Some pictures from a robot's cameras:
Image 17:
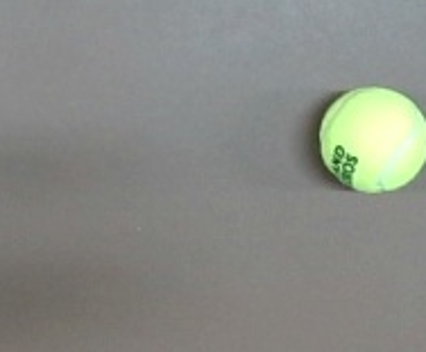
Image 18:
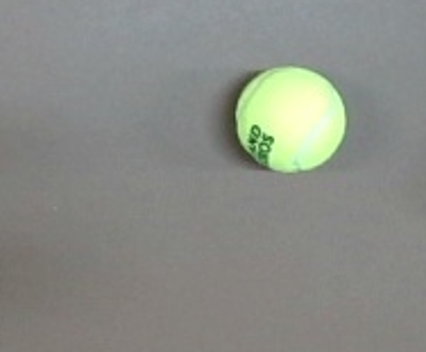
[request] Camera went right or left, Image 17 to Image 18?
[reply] Right
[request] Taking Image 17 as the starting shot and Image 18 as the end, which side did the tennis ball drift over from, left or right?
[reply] Right
